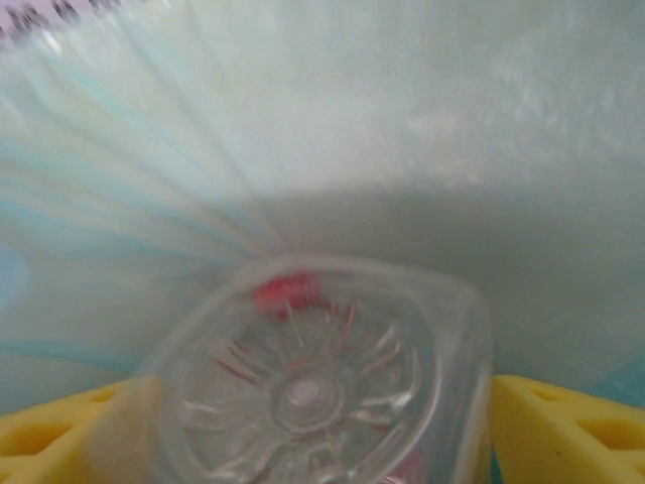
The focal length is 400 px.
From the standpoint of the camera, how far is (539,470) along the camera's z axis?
7.3 centimetres

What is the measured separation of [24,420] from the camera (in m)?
0.07

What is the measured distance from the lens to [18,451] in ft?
0.23

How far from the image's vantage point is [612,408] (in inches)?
2.86

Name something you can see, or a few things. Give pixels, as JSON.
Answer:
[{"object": "turquoise liner", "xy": [332, 121]}, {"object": "clear plastic bottle", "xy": [317, 378]}]

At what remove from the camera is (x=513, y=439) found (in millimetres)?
82

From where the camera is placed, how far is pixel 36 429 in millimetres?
71
